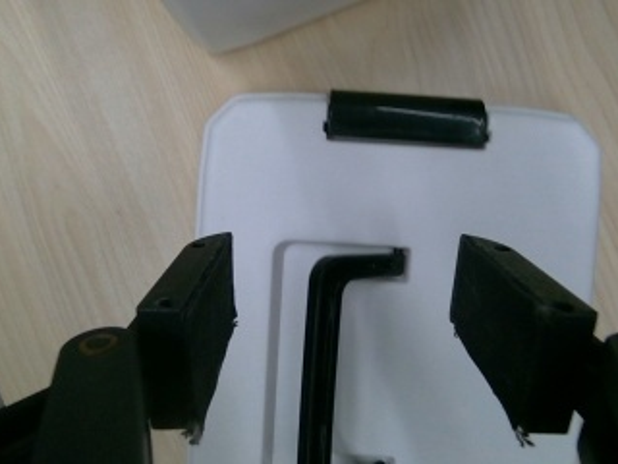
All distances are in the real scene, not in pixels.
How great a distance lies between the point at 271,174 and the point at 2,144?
5.53 inches

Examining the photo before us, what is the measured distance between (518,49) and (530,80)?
16 millimetres

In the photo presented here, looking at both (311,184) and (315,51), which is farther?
(315,51)

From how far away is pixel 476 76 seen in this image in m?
0.21

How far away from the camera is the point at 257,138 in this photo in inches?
7.07

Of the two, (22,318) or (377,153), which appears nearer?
(377,153)

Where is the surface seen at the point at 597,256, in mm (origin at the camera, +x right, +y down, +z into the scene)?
(146, 12, 213)

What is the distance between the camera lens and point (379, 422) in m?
0.20

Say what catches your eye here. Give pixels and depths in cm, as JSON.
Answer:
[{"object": "handle", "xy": [325, 356], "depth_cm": 17.4}]

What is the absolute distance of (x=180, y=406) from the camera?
0.07 meters

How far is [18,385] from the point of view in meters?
0.21

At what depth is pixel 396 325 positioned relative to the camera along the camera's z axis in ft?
0.63

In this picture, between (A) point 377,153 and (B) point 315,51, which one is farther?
(B) point 315,51

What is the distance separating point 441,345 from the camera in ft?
0.64

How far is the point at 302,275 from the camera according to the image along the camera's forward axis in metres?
0.19

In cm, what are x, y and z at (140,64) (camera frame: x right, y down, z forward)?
(-8.3, -8.2, 20.4)

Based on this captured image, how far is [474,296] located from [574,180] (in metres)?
0.14
